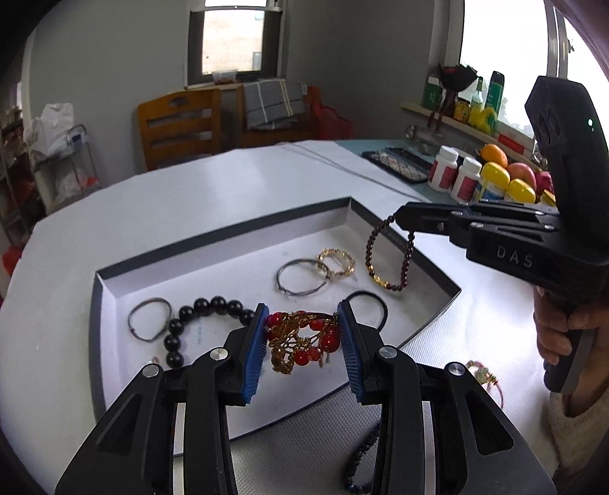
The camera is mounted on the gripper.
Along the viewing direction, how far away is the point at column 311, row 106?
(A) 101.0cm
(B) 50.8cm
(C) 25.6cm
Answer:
A
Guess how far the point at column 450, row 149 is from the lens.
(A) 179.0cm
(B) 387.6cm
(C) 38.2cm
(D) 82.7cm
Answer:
C
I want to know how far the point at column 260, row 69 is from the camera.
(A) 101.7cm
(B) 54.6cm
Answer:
A
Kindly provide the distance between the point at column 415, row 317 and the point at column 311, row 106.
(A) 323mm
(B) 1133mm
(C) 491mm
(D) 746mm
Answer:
B
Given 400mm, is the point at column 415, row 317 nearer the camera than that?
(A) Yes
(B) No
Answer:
A
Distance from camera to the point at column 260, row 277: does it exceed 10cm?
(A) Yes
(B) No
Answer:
A
